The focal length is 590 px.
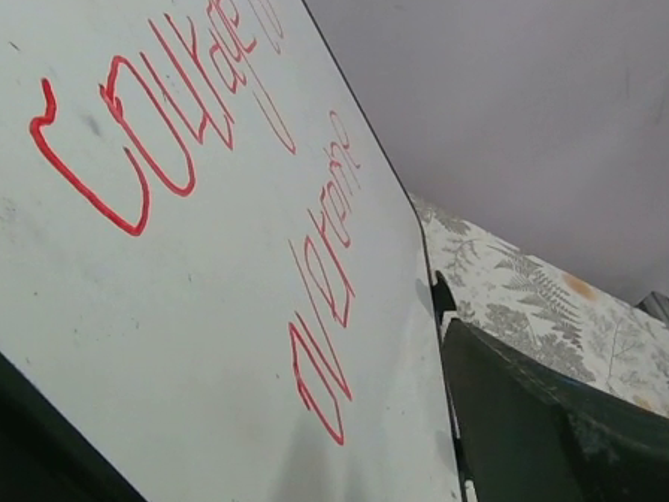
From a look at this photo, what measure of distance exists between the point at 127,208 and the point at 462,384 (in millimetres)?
89

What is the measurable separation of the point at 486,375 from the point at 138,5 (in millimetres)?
152

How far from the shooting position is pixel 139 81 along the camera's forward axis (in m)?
0.16

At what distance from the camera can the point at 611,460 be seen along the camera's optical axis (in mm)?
75

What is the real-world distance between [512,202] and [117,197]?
623 millimetres

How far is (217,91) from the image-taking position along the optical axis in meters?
0.21

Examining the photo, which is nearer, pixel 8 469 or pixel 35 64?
pixel 8 469

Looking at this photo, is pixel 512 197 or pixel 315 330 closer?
pixel 315 330

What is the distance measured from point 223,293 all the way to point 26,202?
0.211 ft

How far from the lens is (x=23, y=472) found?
0.293 feet

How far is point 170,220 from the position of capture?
0.15 meters

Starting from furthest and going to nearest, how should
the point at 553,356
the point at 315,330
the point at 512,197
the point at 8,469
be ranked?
the point at 512,197 > the point at 553,356 > the point at 315,330 > the point at 8,469

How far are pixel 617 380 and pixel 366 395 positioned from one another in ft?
1.25

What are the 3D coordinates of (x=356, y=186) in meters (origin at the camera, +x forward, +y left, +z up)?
(0.346, -0.012, 0.038)

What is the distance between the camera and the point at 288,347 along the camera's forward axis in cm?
18.3

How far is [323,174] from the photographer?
0.29 m

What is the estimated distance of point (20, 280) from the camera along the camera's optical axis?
0.10 meters

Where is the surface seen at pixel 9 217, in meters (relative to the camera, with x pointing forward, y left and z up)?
(0.100, 0.058, 0.006)

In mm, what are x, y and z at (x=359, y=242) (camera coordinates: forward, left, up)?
(304, -12, 4)

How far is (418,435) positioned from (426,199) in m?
0.47

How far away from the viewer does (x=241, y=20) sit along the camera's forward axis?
273mm

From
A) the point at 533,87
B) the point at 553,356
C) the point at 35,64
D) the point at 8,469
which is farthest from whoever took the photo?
the point at 533,87

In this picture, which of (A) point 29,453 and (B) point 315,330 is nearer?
(A) point 29,453
